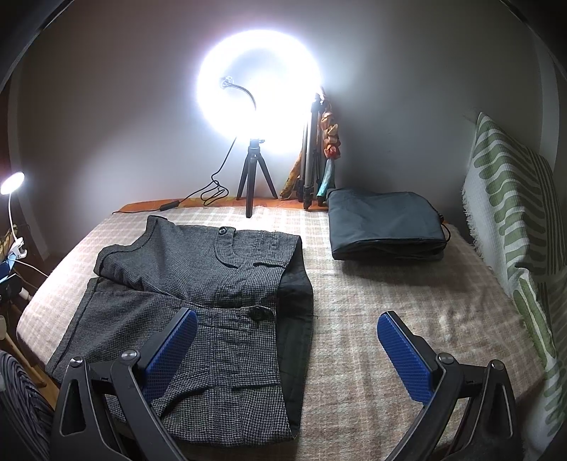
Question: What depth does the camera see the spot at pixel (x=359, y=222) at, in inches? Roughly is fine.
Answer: About 17 in.

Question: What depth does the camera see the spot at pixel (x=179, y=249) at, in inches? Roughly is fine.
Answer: About 15 in.

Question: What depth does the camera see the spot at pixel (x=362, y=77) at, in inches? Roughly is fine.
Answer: About 17 in.

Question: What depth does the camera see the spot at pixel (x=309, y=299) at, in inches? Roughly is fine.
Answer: About 12 in.

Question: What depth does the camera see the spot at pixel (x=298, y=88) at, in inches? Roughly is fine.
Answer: About 17 in.

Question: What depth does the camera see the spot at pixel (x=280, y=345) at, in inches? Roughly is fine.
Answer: About 10 in.

